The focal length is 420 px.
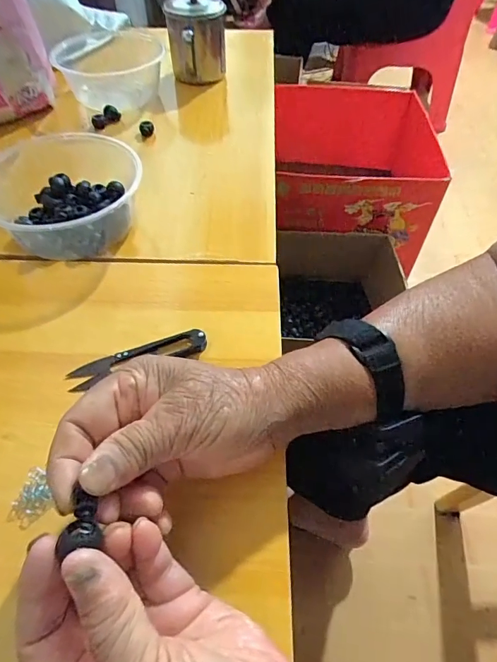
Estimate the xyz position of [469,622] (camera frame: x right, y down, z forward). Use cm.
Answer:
(33.8, 44.6, 64.0)

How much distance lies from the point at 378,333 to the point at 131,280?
216mm

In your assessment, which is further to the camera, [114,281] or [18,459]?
[114,281]

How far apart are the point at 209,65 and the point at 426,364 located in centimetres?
54.4

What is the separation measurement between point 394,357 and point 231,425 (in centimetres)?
11.0

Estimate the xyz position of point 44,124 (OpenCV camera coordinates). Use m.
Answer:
(-0.255, -0.258, 0.523)

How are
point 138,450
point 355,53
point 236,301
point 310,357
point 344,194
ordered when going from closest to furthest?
point 138,450
point 310,357
point 236,301
point 344,194
point 355,53

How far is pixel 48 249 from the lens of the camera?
37.6 cm

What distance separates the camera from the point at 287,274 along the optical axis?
87.6cm

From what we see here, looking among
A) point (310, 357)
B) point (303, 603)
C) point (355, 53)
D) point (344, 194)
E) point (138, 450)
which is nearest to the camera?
point (138, 450)

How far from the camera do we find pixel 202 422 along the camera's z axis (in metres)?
0.20

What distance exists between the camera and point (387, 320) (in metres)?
0.27

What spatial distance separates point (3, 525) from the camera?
248 mm

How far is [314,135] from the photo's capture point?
1.03 meters

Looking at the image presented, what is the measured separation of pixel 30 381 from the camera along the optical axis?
305mm

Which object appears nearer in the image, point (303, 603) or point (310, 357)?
point (310, 357)

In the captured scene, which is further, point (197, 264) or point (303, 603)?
point (303, 603)

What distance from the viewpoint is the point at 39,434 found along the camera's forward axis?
0.926 ft

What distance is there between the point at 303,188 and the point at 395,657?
75.9 cm

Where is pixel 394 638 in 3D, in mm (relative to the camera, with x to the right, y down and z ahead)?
(221, 467, 635)

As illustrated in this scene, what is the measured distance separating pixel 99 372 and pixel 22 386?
55 millimetres

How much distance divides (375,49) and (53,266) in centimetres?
145.4

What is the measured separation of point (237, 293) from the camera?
1.185ft
